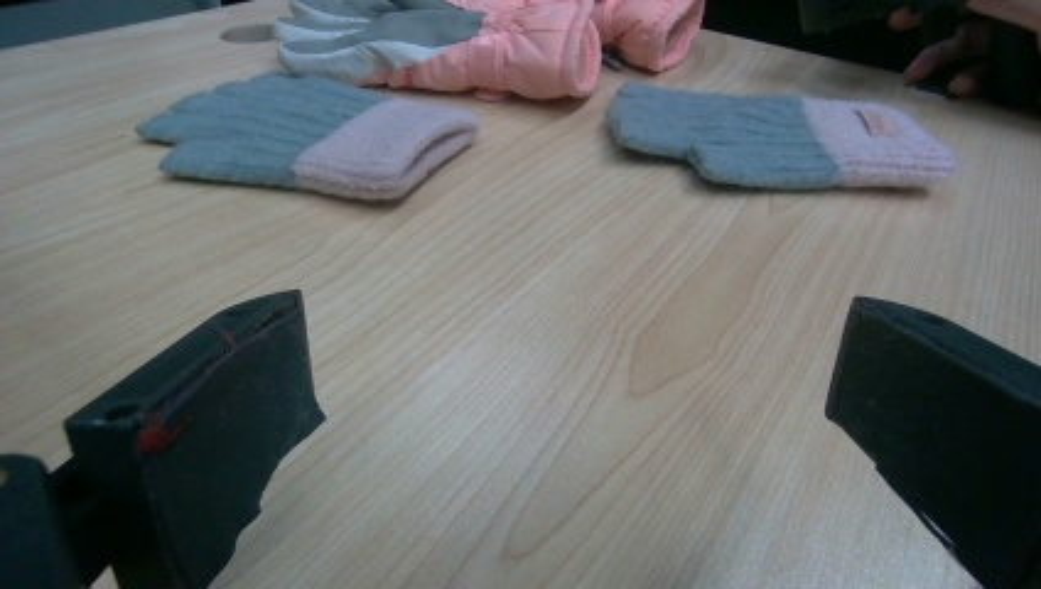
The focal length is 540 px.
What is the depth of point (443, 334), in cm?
17.2
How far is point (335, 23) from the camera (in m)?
0.34
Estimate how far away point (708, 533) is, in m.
0.13
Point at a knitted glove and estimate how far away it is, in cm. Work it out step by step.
Location: (759, 141)
Edge pixels: (611, 128), (951, 156)
Span in pixels = √((951 − 611)² + (156 − 128)²) = 341 px
Actual span ≈ 15.8 cm
Distance = focal length × actual span ÷ span in pixels = 540 × 15.8 ÷ 341 = 25.0 cm
